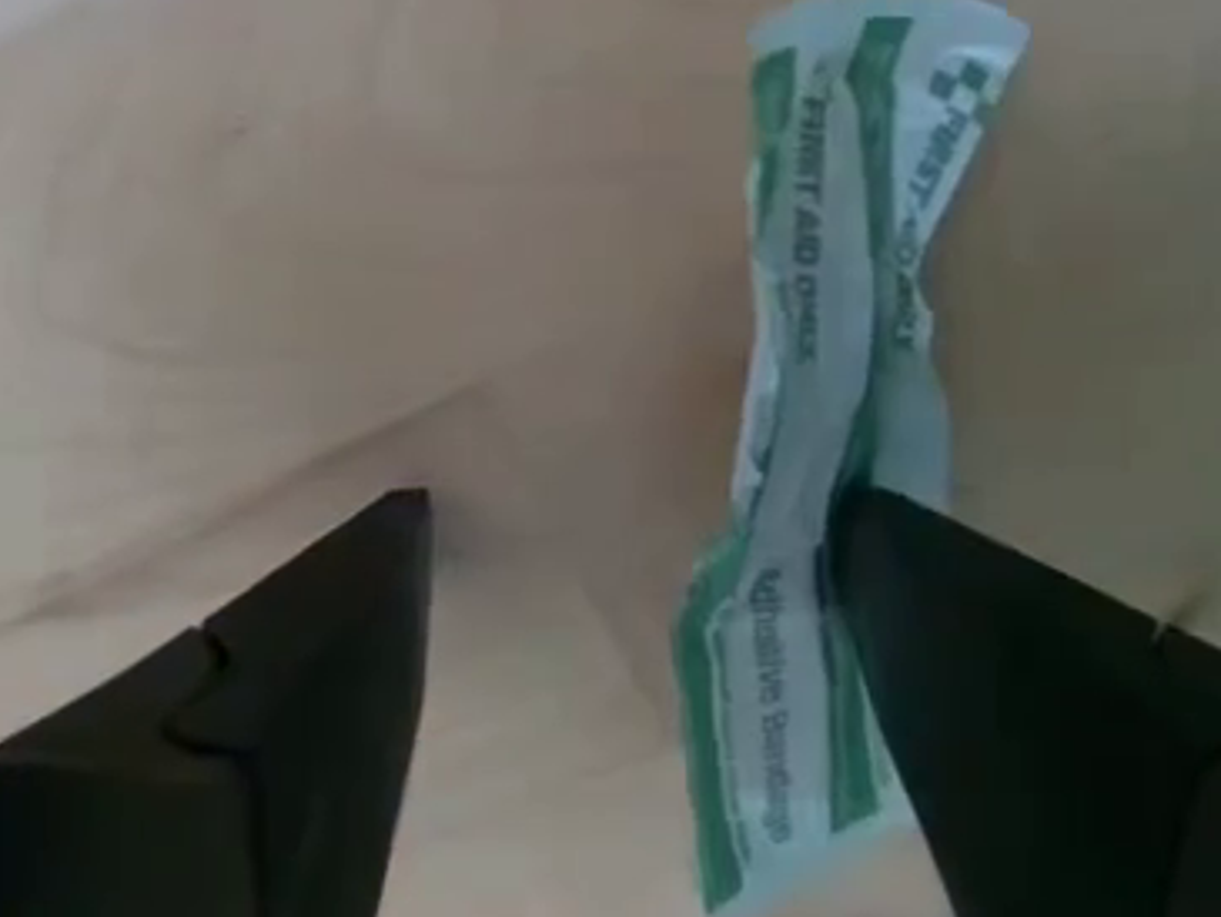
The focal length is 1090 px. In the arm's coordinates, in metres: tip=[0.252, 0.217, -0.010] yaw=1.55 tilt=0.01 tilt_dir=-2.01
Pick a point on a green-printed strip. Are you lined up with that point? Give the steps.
Green-printed strip: pixel (817, 443)
Going straight down, the gripper lands at: (634, 525)
Error right in the image ≈ 0.015 m
Error up in the image ≈ 0.013 m
Image right, in the arm's axes = (cos(yaw), sin(yaw)) = (cos(1.55), sin(1.55)) = (0.021, 1.000)
Image up, in the arm's axes = (-sin(yaw), cos(yaw)) = (-1.000, 0.021)
Move = error right × image right + error up × image up = 0.015 × (0.021, 1.000) + 0.013 × (-1.000, 0.021) = (-0.013, 0.015) m
Goal = tip + move = (0.252, 0.217) + (-0.013, 0.015) = (0.239, 0.232) m
Distance to move = √((-0.013)² + 0.015²) = 0.01985 m
Lined up (within 0.02 m)? 0.01985 < 0.02, so yes
